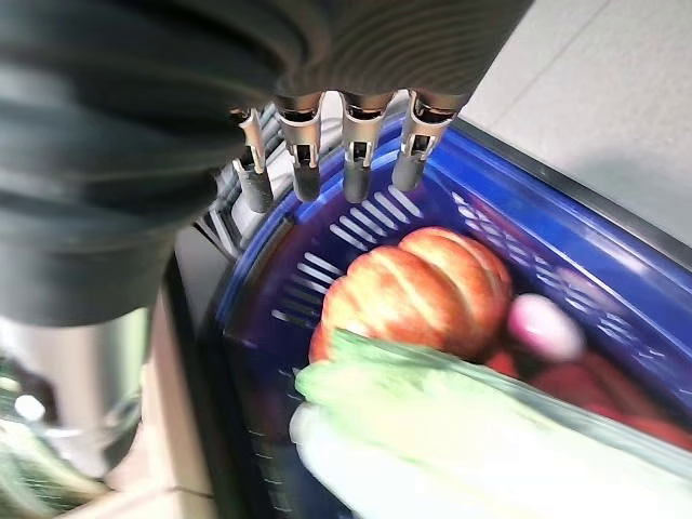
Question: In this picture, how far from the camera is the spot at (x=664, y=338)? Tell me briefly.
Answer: The distance from the camera to the spot at (x=664, y=338) is 0.213 m.

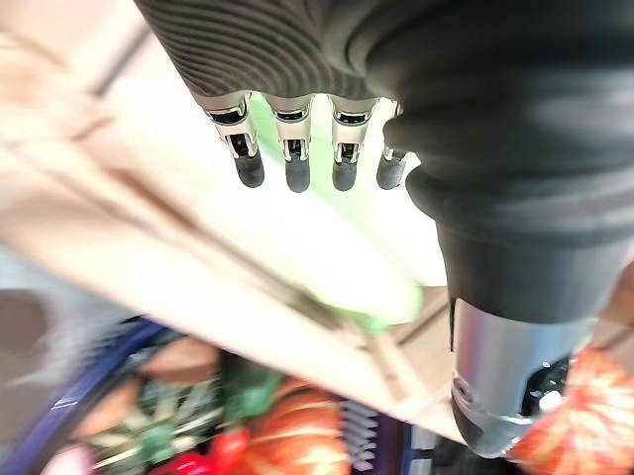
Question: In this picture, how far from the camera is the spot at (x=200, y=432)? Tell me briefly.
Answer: The distance from the camera to the spot at (x=200, y=432) is 0.415 m.

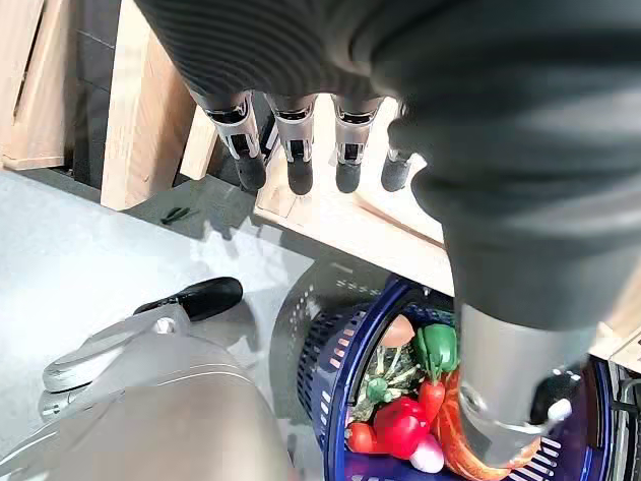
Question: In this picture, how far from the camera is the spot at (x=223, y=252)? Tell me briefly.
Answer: The distance from the camera to the spot at (x=223, y=252) is 0.665 m.

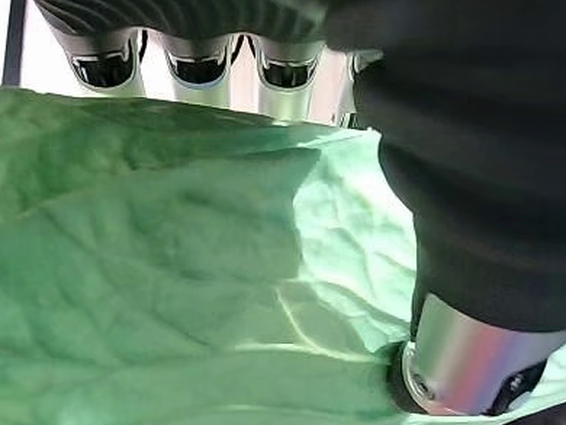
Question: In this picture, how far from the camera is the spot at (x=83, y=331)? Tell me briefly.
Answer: The distance from the camera to the spot at (x=83, y=331) is 0.090 m.

